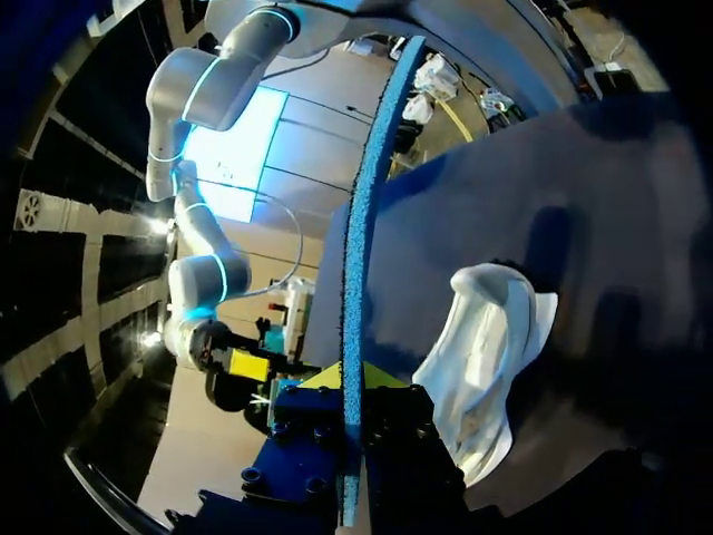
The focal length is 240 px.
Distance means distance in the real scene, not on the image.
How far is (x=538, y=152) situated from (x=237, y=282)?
1.817ft

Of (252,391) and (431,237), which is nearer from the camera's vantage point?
(252,391)

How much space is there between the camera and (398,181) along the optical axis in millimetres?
558

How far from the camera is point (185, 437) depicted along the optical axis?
1.499 metres

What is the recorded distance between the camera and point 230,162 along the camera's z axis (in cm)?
136.7

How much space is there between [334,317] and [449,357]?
559 millimetres

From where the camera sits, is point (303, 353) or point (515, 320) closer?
point (515, 320)

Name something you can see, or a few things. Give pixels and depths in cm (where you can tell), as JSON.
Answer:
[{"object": "insole", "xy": [354, 269], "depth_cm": 6.9}, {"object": "shoe", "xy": [490, 357]}]

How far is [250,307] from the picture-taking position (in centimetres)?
224.1

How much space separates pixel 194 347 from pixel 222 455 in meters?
2.390

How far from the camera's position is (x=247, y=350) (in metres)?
0.278

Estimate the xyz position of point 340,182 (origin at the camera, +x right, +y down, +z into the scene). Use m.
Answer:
(-0.137, -0.883, 2.175)

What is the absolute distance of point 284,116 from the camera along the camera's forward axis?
6.035 feet

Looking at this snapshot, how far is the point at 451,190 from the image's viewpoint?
0.371 metres

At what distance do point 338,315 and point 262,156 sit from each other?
1300 mm

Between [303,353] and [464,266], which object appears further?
[303,353]

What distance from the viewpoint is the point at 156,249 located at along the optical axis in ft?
11.599

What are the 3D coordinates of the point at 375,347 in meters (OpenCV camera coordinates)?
(0.047, 0.160, 0.491)
